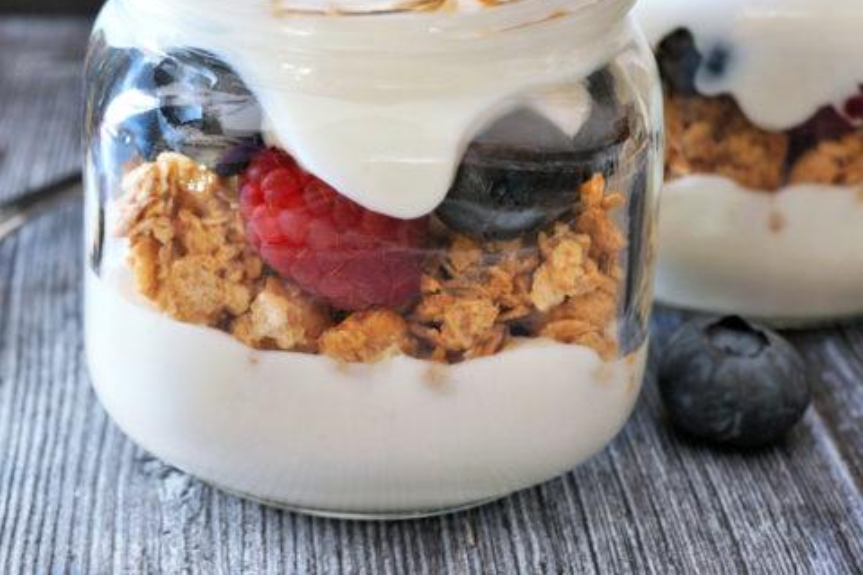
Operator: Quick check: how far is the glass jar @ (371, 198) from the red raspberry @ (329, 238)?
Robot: 0.8 cm.
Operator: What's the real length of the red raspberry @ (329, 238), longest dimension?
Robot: 2.7 cm.
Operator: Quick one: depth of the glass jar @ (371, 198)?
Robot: 33.9 cm.
